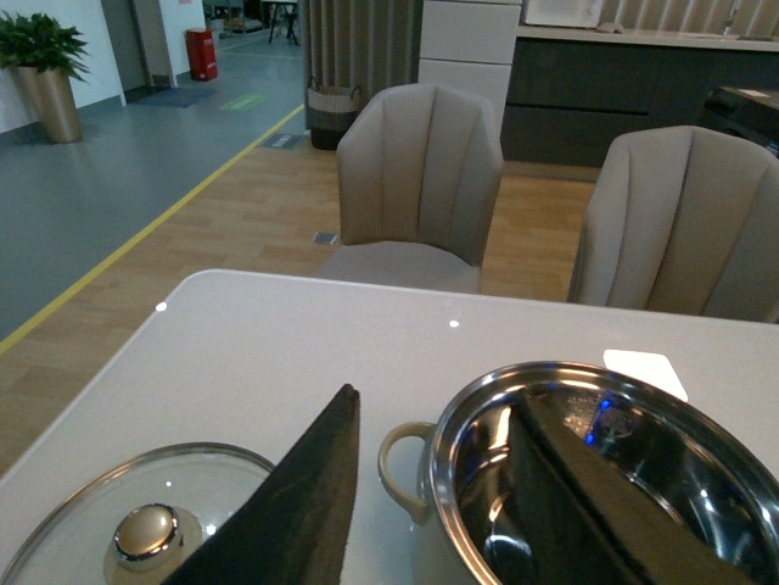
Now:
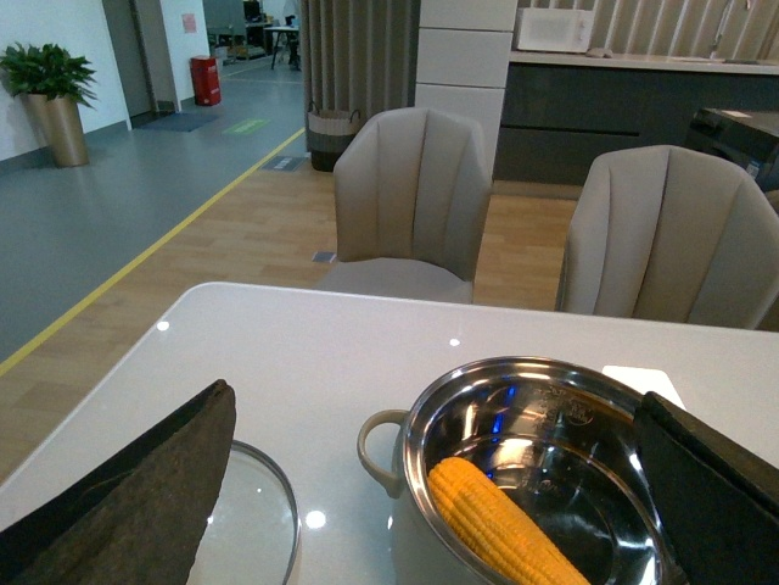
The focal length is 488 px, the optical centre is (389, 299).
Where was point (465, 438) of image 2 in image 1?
[492, 447]
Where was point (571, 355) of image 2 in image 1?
[594, 352]
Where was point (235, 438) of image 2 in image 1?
[239, 441]
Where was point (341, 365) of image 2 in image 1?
[350, 360]
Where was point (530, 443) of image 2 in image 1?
hidden
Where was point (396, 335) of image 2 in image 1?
[407, 328]
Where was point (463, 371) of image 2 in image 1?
[494, 376]
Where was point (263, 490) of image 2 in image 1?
hidden
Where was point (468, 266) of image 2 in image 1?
[475, 250]
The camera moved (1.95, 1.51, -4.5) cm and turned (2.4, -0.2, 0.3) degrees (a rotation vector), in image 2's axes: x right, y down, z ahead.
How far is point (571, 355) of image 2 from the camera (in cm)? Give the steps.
Same point in image 1: (594, 352)
Lens distortion: small
With the camera's turn undone = (594, 352) rotated by (-2.4, 0.2, -0.3) degrees = (597, 372)
Parallax in x = 597 - 571 = 26 px
Pixels from centre = 597 - 389 = 208 px
Depth = (focal length * move right - pixels from centre * move ahead) / parallax = (488 * 1.95 - 208 * (-4.5)) / 26 = (951.6 - (-936)) / 26 = 1887.6 / 26 = 72.6 cm
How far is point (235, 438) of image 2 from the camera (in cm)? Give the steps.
Same point in image 1: (239, 441)
Lens distortion: small
With the camera's turn undone = (239, 441) rotated by (-2.4, 0.2, -0.3) degrees = (240, 464)
Parallax in y = 464 - 438 = 26 px
Pixels from centre = 464 - 299 = 165 px
Depth = (focal length * move down - pixels from centre * move ahead) / parallax = (488 * 1.51 - 165 * (-4.5)) / 26 = (736.88 - (-742.5)) / 26 = 1479.38 / 26 = 56.9 cm
